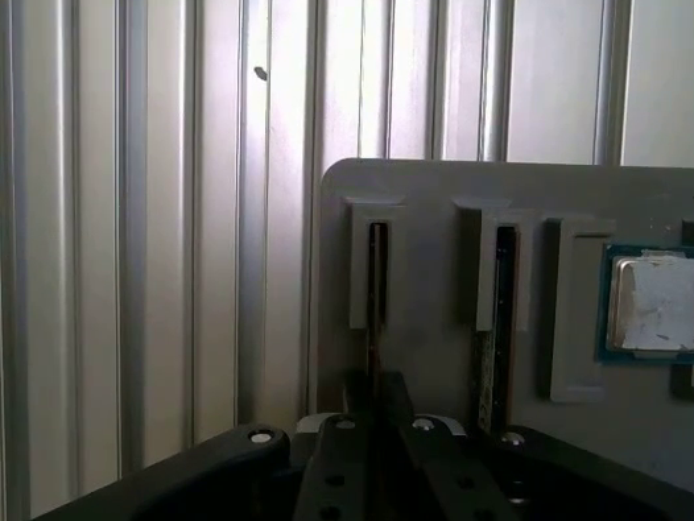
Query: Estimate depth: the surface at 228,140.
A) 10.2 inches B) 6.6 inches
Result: B)
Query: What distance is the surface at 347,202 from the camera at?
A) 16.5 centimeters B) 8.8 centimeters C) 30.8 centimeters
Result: A)
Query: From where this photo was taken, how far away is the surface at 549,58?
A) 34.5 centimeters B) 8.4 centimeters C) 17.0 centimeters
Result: C)
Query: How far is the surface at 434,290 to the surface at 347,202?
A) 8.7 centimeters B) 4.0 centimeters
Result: B)
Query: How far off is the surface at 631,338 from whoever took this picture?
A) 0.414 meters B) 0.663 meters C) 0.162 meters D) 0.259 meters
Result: C)
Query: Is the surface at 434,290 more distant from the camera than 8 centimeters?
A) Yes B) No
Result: A)
